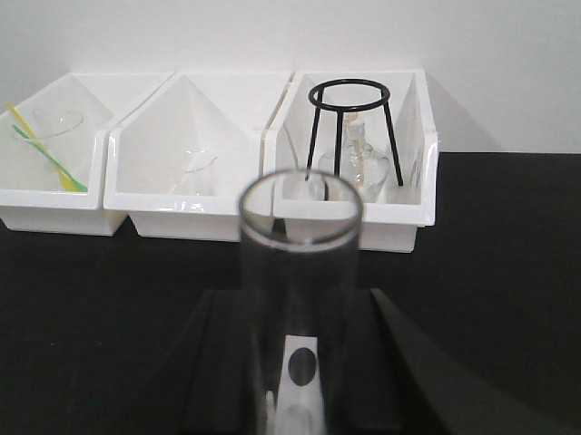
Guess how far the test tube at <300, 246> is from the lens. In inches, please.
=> ~3.5 in
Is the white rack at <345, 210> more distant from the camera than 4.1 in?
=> Yes
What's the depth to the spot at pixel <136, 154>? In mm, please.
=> ~472 mm
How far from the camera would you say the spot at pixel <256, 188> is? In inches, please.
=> ~4.5 in
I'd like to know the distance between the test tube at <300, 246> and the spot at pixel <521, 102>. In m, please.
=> ~0.549 m
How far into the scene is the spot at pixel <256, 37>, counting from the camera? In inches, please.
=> ~21.8 in
